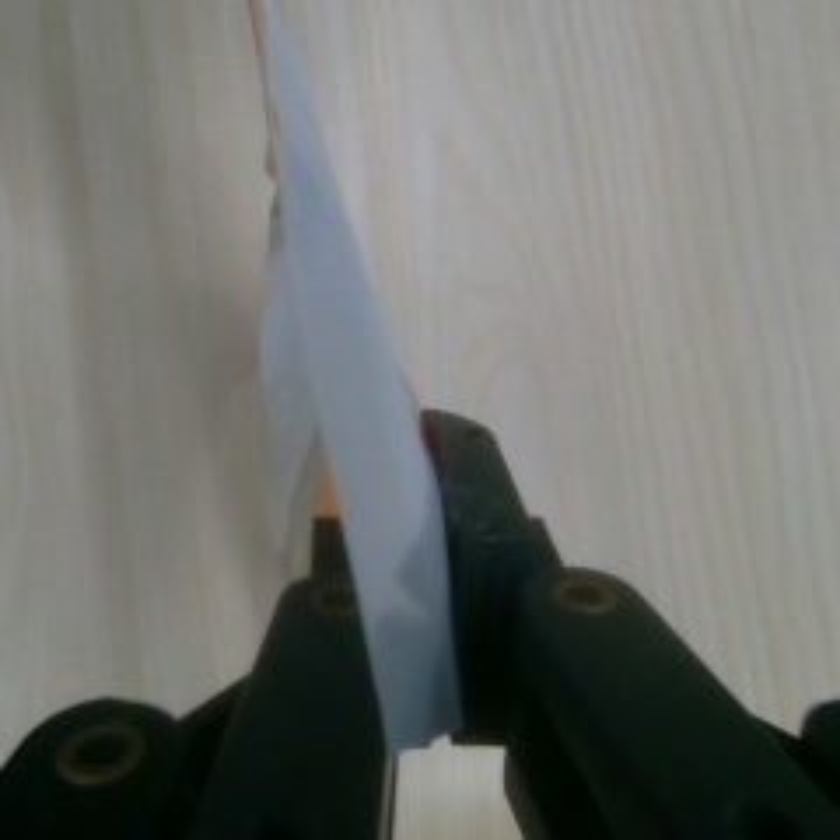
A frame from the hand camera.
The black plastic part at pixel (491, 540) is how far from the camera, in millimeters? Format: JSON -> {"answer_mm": 99}
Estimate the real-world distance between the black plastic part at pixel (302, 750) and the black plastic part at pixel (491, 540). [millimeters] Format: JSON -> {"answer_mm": 40}
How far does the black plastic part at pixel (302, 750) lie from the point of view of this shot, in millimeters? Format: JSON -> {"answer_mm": 70}
